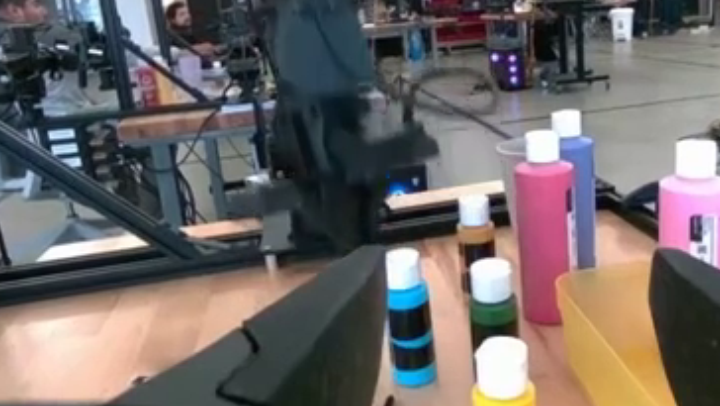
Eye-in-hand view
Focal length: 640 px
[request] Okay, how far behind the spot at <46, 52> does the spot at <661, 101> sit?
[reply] About 2.63 metres.
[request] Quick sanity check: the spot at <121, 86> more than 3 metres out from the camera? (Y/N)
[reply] N.
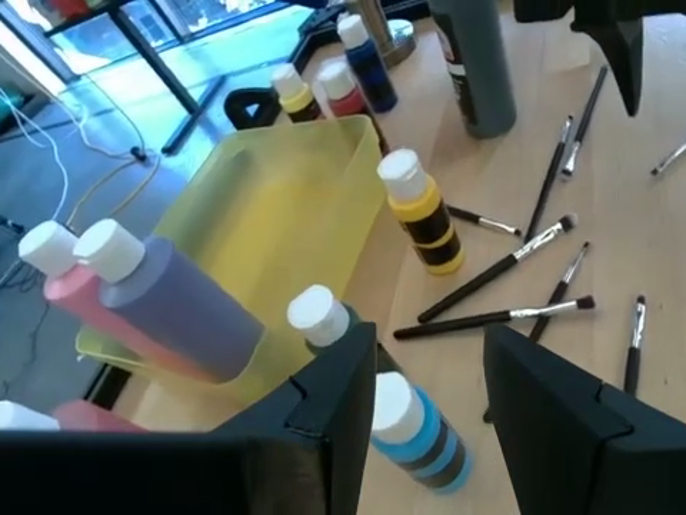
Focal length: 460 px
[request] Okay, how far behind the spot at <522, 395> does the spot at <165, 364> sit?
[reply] About 0.24 metres.
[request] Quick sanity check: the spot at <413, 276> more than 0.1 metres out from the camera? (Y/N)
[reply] Y.
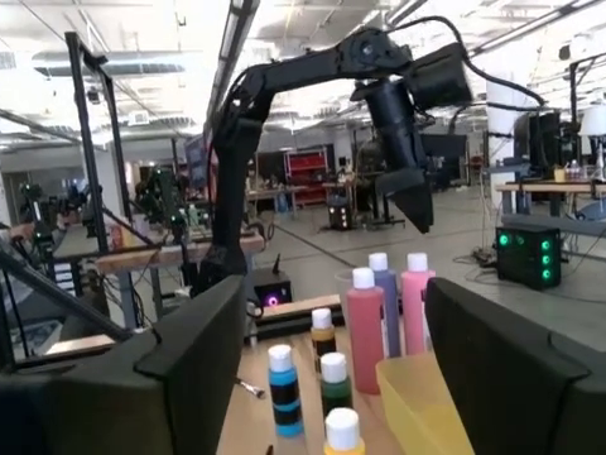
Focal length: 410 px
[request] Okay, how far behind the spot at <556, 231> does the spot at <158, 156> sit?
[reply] About 1.88 metres.
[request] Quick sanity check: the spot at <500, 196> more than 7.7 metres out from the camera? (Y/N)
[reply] N.
